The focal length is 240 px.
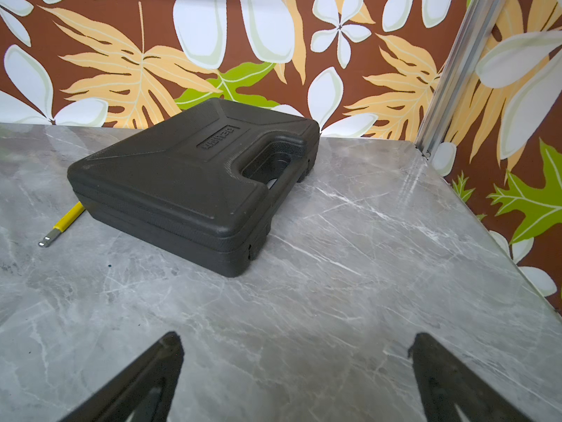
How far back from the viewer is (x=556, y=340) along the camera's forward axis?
0.19 m

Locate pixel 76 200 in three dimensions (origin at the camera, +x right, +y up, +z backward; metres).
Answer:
(-0.243, 0.012, -0.300)

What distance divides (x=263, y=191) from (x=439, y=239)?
0.21m

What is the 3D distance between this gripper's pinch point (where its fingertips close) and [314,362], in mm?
100

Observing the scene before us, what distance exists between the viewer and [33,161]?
0.36 m

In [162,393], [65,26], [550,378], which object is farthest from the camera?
[65,26]

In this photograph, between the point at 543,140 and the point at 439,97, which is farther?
the point at 439,97

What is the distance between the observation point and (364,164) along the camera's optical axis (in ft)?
1.25

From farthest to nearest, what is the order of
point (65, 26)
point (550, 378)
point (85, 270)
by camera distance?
point (65, 26) > point (85, 270) > point (550, 378)

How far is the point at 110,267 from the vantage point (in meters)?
0.23

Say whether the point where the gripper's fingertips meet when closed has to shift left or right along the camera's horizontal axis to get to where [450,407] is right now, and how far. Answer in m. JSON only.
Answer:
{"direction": "right", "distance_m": 0.050}

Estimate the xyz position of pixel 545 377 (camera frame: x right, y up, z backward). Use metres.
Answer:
(0.202, -0.119, -0.167)

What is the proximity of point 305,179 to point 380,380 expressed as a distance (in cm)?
23.9

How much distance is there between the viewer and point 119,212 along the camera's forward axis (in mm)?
229

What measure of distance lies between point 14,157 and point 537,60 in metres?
0.71

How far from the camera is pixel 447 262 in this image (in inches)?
9.57

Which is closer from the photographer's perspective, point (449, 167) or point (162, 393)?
point (162, 393)

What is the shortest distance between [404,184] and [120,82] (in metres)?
0.50

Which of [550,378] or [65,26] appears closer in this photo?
[550,378]

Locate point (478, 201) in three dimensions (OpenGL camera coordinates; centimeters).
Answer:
(32.0, 1.5, -36.2)

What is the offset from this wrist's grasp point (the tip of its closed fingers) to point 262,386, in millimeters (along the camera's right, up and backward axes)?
(-19, -63, -71)

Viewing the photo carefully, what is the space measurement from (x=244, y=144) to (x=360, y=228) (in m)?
0.16

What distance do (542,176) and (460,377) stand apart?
34.2 cm

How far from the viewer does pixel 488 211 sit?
0.34 meters

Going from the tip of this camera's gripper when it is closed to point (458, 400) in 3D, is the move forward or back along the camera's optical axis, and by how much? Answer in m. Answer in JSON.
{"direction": "back", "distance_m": 0.028}

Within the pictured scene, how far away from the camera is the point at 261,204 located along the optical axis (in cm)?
21.1

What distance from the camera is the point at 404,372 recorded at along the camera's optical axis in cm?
17.1
